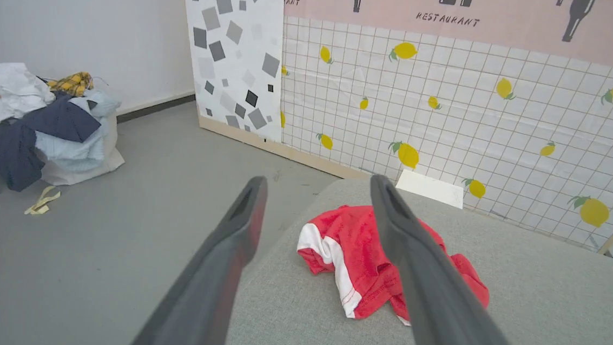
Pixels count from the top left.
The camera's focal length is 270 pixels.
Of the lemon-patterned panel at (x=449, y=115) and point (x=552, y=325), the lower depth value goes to point (x=552, y=325).
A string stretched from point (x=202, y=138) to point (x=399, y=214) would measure 1506 mm.
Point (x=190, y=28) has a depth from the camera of 1220 mm.
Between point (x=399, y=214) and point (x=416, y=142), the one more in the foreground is point (x=399, y=214).
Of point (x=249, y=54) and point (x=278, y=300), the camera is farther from point (x=249, y=54).
